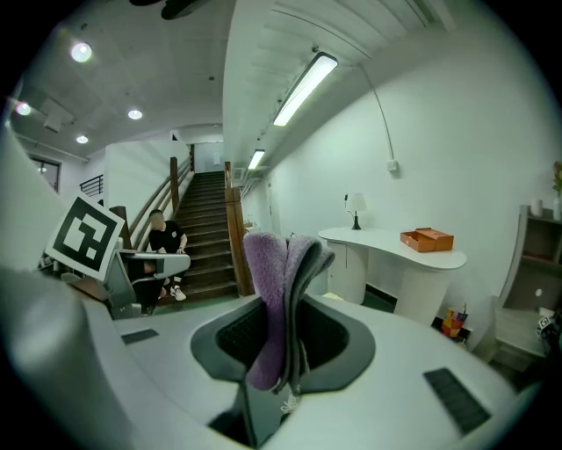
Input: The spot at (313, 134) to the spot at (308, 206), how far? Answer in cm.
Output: 121.3 cm.
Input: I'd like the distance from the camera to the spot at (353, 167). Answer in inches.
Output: 52.1 in.
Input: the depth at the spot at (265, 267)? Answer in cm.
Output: 9.4 cm.
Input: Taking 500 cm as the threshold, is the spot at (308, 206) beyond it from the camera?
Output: Nope.
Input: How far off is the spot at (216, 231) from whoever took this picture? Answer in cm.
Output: 233.1 cm.
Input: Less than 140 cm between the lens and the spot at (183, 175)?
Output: Nope.
